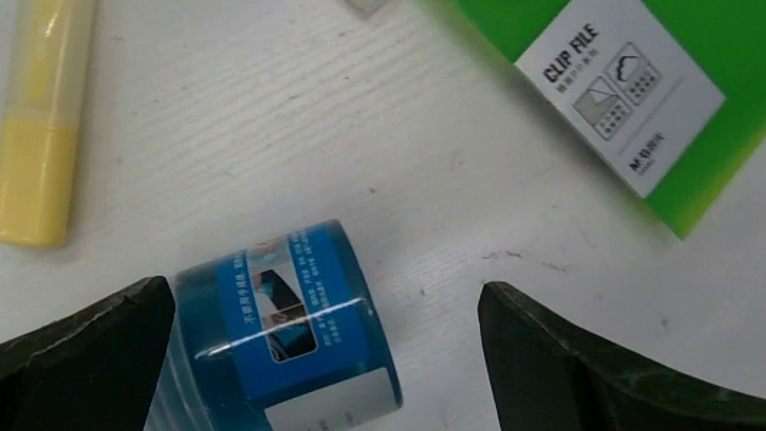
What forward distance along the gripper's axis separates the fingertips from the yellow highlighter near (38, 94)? around 2.7 in
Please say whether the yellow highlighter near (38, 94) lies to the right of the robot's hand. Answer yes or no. no
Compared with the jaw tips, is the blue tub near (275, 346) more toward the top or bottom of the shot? bottom
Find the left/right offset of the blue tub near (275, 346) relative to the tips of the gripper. 0.5 in to the left
